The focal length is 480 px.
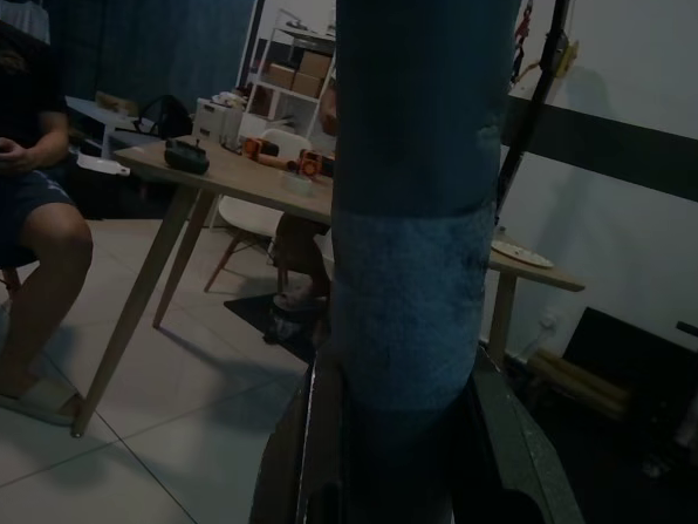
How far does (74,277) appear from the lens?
1071mm

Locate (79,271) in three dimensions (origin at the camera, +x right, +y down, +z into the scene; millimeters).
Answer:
(-606, 21, 1074)

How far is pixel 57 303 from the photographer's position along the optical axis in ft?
3.52

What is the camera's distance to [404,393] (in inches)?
2.96

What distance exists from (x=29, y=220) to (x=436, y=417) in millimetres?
1224

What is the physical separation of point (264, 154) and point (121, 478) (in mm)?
864

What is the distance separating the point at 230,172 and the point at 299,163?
25.3cm

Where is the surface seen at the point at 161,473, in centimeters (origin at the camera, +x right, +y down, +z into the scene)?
(-41.5, 46.6, 105.7)

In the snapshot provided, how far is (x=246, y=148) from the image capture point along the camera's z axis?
1346 mm

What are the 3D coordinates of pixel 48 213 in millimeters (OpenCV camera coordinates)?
(-669, -107, 1065)

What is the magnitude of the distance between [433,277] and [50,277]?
1188 millimetres

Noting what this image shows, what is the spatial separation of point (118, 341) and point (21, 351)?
9.04 inches

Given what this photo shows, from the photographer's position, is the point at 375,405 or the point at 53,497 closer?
the point at 375,405

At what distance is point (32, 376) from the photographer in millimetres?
1109

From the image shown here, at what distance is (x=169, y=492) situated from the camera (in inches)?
40.25

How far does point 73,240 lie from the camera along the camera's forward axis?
1.06m

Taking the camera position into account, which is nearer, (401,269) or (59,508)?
(401,269)

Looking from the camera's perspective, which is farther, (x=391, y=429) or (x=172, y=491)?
(x=172, y=491)

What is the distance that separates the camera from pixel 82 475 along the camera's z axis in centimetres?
100.4

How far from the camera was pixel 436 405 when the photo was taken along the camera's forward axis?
3.07 inches

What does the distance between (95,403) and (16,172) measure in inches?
22.70
